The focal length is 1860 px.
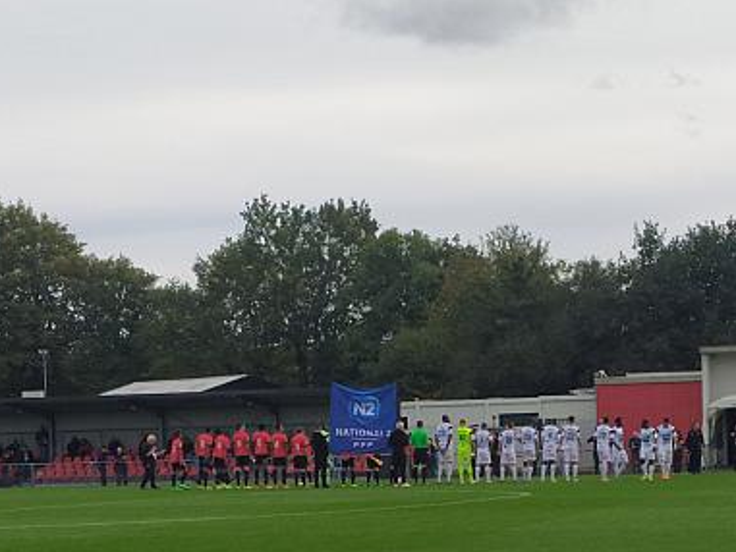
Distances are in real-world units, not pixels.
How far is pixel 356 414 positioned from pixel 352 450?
1.09m

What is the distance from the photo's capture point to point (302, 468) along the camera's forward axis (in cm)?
5477

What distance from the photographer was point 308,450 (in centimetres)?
5502

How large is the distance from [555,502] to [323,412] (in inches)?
1294

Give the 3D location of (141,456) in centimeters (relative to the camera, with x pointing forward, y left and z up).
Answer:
(5896, 717, -573)

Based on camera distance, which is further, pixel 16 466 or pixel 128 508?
pixel 16 466

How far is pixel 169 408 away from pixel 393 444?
22.3 meters

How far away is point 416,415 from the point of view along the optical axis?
65.3 metres

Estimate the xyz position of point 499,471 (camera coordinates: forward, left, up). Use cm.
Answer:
(5666, -401, -599)

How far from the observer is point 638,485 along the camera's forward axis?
4584 cm

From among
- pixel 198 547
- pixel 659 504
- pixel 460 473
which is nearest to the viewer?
pixel 198 547

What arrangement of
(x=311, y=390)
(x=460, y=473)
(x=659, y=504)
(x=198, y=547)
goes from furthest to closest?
(x=311, y=390)
(x=460, y=473)
(x=659, y=504)
(x=198, y=547)

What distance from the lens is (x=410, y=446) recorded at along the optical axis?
5516cm

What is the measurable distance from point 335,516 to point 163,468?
107ft

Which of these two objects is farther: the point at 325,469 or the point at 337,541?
the point at 325,469

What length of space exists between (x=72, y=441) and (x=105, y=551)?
4932 cm

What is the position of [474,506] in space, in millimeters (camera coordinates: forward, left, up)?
(36375, -2083, -4526)

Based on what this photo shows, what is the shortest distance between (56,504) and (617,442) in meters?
17.4

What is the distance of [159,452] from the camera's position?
6430 cm

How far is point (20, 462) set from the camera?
7320cm

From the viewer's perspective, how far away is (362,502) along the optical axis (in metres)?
39.6

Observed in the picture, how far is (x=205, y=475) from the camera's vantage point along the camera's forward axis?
56812 millimetres

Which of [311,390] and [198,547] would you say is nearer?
[198,547]
